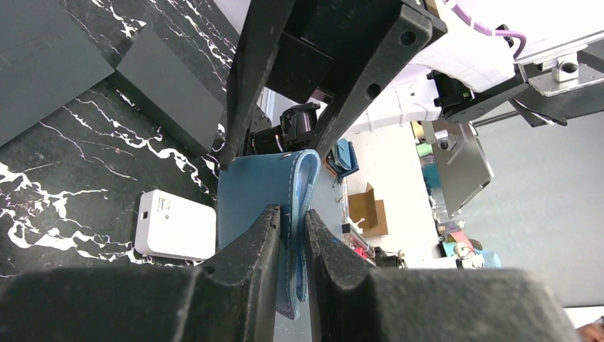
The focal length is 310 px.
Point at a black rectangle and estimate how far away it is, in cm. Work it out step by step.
Location: (152, 78)
Endpoints: (127, 52), (216, 132)
Size in the image = √((216 − 127)² + (132 − 52)²) = 120 px
Actual size ≈ 15.5 cm
Depth = focal length × actual size / size in the image = 310 × 15.5 / 120 = 40.0 cm
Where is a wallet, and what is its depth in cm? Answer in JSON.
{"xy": [265, 179], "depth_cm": 15.4}
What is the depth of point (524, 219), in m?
2.359
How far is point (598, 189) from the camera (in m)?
2.226
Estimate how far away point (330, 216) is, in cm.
89.6
